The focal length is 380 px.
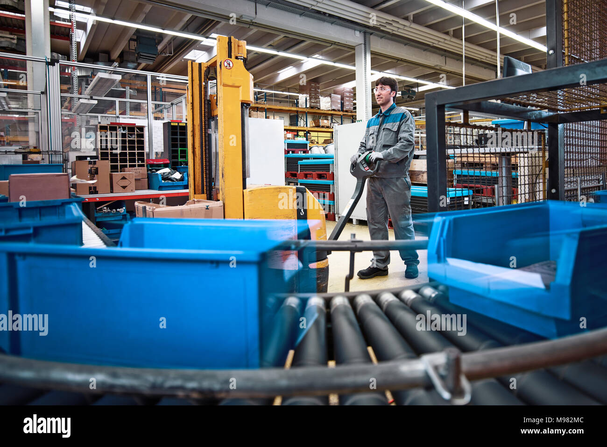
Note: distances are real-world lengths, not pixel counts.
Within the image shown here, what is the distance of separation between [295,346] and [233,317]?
40 cm

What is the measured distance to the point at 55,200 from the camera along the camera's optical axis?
2.60m

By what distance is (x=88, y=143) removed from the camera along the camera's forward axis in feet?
29.5

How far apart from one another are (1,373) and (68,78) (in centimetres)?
1409

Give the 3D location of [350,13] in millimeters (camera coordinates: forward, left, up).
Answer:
(8031, -1003, 4484)

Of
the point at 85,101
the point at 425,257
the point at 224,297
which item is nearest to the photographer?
the point at 224,297

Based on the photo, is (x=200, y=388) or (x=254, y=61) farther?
(x=254, y=61)

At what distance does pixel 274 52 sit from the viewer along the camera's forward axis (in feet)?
33.8

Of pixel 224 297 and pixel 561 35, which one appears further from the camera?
pixel 561 35

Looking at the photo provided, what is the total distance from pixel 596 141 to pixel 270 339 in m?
2.55

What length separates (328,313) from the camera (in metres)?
1.50

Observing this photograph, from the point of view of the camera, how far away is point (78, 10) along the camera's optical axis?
839 cm

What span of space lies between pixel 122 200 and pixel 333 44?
21.2 feet

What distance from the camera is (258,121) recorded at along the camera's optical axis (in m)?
6.45

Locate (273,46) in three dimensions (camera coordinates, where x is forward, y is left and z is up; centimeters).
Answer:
(1101, 87, 516)

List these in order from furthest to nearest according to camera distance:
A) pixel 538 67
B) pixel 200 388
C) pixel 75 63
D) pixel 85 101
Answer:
1. pixel 538 67
2. pixel 85 101
3. pixel 75 63
4. pixel 200 388

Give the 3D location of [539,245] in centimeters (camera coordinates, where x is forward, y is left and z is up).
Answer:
(144, -91, -9)

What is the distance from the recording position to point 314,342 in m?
1.18

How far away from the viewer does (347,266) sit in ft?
14.5

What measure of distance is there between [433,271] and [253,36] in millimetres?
10609

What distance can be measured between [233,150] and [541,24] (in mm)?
9973

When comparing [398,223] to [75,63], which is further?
[75,63]

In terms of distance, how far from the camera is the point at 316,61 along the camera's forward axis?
39.5 feet
